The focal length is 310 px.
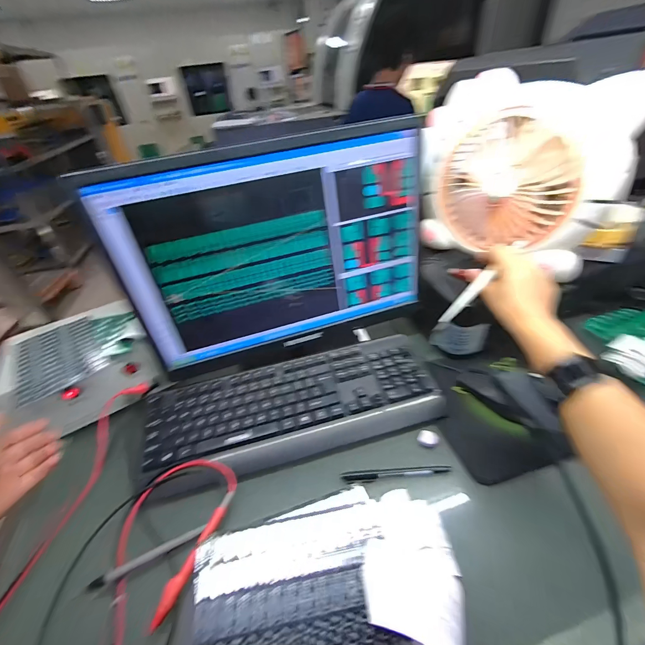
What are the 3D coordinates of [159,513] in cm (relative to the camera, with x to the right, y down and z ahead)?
(-20.1, 23.6, 38.3)

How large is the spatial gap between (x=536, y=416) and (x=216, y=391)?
41.9 centimetres

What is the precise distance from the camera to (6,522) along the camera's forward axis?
39.2cm

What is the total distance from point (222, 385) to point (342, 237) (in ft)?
0.963

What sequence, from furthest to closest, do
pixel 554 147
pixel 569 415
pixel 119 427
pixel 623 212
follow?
pixel 623 212
pixel 119 427
pixel 554 147
pixel 569 415

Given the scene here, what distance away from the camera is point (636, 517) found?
24.9 centimetres

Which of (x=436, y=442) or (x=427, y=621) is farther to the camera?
(x=436, y=442)

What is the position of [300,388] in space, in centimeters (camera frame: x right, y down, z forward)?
(-3.4, 10.0, 47.4)

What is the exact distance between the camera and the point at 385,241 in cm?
47.4

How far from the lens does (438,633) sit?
21.7 centimetres

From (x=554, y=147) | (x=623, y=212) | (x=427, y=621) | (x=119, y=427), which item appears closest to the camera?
(x=427, y=621)

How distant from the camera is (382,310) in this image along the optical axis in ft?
1.742

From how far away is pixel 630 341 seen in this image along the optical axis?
472mm

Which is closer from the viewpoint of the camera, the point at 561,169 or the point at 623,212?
the point at 561,169

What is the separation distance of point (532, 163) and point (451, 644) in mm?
517

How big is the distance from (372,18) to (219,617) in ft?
8.513

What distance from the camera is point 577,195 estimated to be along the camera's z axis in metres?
0.402

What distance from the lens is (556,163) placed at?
0.402m

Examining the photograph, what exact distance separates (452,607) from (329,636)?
3.76 inches

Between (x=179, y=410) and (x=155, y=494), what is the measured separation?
11.1cm

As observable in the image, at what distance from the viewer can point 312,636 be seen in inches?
9.20

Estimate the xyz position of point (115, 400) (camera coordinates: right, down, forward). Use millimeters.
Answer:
(-331, 124, 495)

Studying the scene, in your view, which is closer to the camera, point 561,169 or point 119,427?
point 561,169
